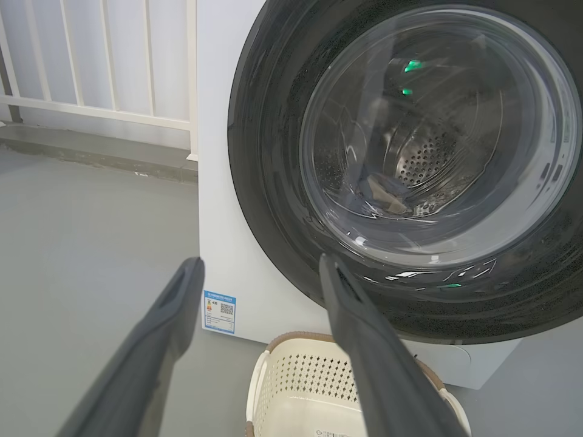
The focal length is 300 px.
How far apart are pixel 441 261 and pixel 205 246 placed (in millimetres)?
357

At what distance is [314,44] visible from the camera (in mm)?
320

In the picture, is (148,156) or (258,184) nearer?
(258,184)

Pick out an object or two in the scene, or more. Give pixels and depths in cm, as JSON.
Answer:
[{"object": "clothes", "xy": [378, 192], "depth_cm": 44.6}]

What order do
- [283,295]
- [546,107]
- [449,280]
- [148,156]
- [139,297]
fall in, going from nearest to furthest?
[546,107], [449,280], [283,295], [139,297], [148,156]

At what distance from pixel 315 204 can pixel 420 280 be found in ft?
0.585

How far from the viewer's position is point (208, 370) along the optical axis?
544mm

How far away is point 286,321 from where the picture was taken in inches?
21.87

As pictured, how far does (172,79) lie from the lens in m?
1.016

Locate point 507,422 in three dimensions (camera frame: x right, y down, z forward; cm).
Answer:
(38.6, 36.5, 54.1)

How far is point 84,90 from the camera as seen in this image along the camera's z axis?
106.4cm

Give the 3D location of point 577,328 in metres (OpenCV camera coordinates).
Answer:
(0.733, 0.281, 0.780)

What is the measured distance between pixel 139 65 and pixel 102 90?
7.67 inches

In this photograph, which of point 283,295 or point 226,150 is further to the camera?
point 283,295

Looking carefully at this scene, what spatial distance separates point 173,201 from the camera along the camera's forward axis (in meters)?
1.017

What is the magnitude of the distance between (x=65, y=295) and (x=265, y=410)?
0.503 m

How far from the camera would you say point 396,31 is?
0.323m

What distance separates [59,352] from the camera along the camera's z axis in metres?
0.515
